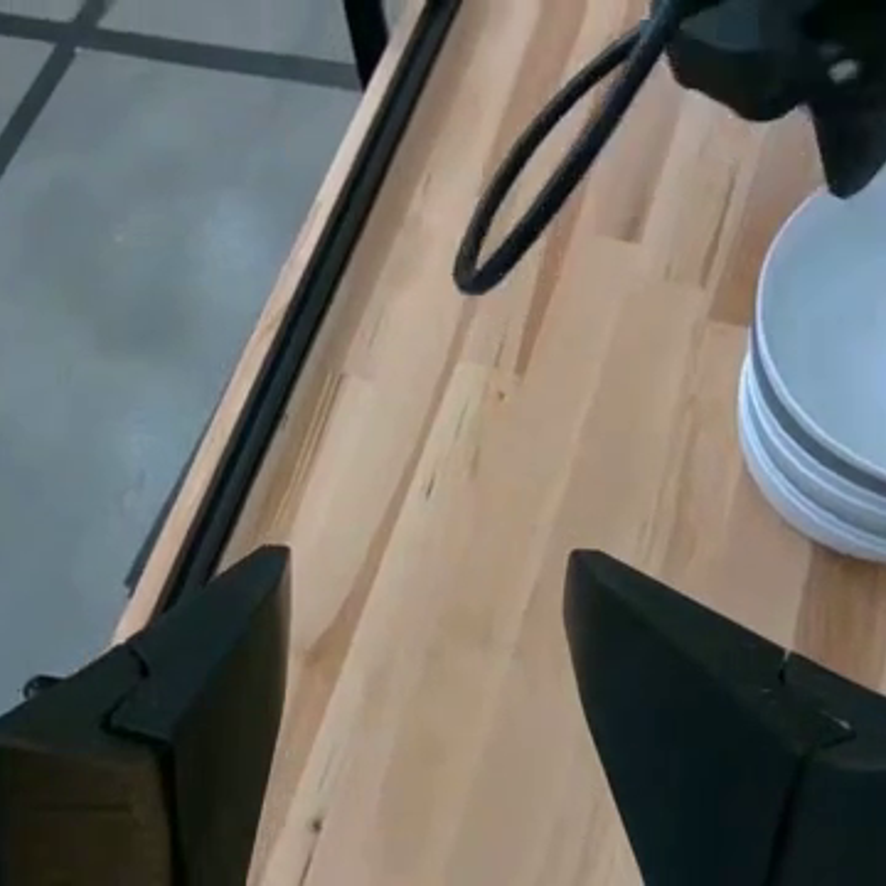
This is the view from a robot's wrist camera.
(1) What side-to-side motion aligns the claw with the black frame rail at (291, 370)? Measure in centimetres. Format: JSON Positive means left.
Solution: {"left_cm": 6.3}
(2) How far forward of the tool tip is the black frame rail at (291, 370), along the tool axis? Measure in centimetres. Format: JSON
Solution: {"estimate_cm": 41.8}
